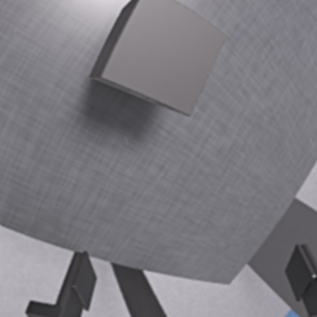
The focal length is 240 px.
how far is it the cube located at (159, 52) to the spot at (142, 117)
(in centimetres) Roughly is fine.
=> Somewhere around 8 centimetres.
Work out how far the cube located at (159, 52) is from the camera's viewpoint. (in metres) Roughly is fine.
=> Looks like 0.13 metres.
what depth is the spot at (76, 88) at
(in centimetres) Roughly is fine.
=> The camera is 18 centimetres from the spot at (76, 88).
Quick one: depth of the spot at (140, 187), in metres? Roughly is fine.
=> I'd say 0.23 metres.
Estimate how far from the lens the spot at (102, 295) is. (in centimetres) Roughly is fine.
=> Somewhere near 138 centimetres.
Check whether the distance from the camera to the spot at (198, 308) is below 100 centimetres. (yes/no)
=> No
